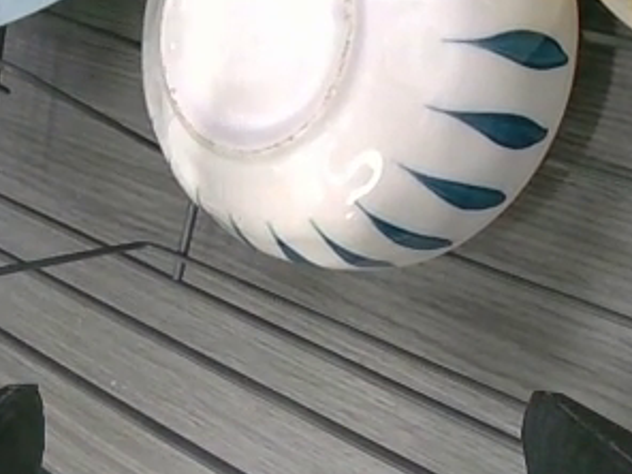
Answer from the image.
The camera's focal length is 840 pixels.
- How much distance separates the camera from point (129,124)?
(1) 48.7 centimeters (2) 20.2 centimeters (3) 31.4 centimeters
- (3)
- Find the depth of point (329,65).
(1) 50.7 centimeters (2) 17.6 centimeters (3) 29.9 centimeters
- (2)
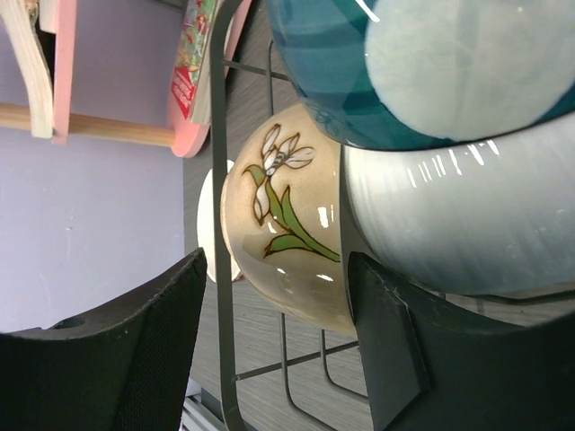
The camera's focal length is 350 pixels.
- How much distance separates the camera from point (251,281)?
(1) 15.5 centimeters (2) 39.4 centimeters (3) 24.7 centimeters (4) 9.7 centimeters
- (1)
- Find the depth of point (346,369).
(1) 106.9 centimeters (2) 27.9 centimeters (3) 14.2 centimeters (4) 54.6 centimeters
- (2)
